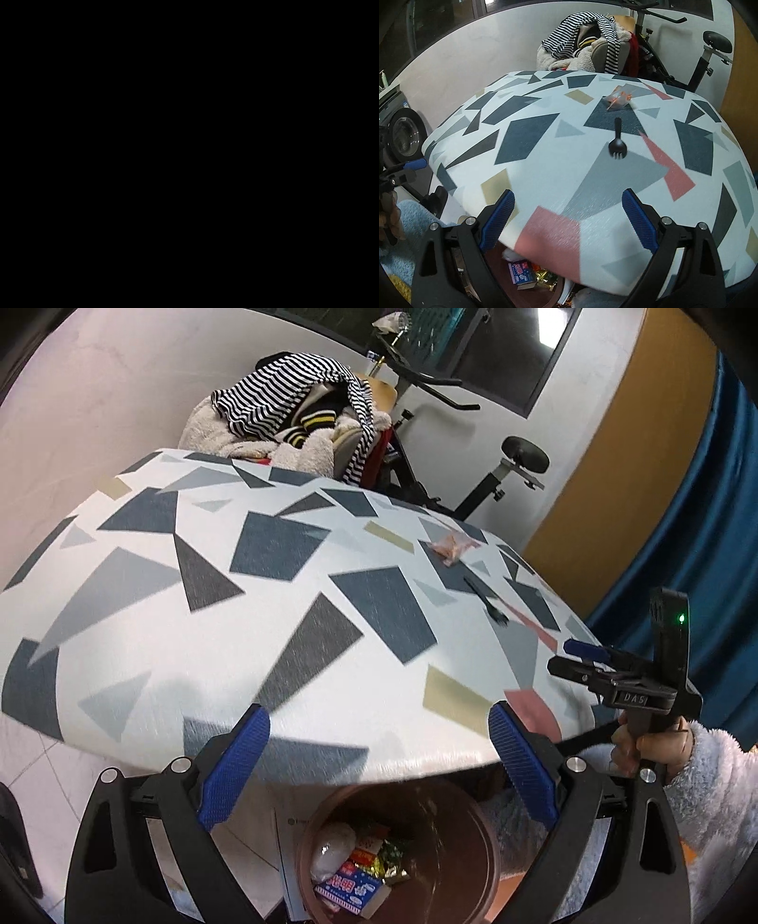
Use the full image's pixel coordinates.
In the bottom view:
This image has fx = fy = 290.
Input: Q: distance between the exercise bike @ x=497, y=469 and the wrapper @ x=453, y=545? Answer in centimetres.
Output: 77.1cm
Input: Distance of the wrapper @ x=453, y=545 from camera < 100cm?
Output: yes
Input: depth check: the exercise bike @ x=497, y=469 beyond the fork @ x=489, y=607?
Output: yes
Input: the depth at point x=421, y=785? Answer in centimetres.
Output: 34.9cm
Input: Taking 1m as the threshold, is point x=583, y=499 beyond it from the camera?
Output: no
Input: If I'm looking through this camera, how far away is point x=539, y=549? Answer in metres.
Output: 0.743m
